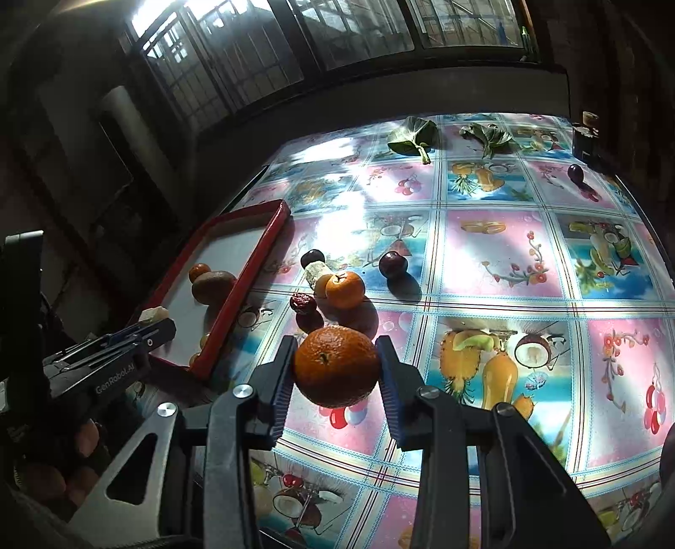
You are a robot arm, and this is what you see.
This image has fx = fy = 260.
The estimated distance from the sugarcane stub at column 315, row 270 to the point at column 183, row 368 is 17.1 centimeters.
The estimated distance from the orange at column 336, row 365 to the leaves at column 411, row 137 is 49.7 centimeters.
The estimated distance from the red date at column 303, row 303 to the point at column 432, row 124 is 42.1 centimeters.
The estimated distance from the point at column 136, row 200 to the point at column 395, row 449 is 194.7 centimeters.
